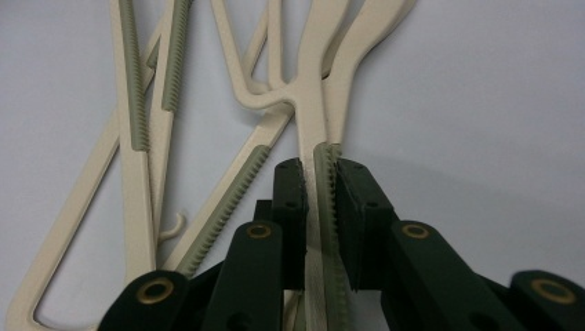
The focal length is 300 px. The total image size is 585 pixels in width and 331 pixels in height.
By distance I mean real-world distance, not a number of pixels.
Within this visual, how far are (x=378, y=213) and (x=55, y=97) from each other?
0.186m

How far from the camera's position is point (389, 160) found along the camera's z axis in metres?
0.114

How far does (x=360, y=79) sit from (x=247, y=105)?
0.164ft

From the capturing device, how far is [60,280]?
0.422 ft

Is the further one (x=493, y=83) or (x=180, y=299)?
(x=493, y=83)

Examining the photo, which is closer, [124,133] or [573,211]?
[573,211]

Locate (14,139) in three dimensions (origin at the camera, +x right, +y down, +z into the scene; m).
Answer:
(-0.151, -0.014, 0.162)

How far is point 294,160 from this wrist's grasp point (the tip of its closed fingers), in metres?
0.018

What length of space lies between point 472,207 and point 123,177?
0.464 feet

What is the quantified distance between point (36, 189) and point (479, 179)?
7.80 inches

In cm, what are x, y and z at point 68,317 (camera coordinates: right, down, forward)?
(-9.2, 6.3, 12.3)

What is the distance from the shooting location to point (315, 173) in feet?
0.312

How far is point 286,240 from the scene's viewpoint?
74mm

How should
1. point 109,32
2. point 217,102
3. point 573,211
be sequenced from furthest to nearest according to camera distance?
1. point 109,32
2. point 217,102
3. point 573,211

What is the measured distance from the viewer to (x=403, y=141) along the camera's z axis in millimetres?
115

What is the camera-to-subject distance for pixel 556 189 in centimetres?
9.9

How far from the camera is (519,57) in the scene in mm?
115

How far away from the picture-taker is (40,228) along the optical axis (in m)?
0.140

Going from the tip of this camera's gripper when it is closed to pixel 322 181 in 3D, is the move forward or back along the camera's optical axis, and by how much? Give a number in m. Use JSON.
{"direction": "back", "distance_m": 0.019}

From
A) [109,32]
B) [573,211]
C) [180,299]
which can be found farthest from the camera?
[109,32]

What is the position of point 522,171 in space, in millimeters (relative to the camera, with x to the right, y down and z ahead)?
(80, 2, 103)

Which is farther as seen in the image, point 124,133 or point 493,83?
point 124,133

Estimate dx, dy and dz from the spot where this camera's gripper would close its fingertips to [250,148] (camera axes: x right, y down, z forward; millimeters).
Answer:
(-26, -14, 14)

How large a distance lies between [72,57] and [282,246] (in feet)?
0.604

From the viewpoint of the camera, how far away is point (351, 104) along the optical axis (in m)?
0.125

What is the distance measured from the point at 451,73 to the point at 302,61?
0.200ft

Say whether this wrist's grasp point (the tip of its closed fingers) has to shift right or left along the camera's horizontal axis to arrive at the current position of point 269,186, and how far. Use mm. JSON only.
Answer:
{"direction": "left", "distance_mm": 18}
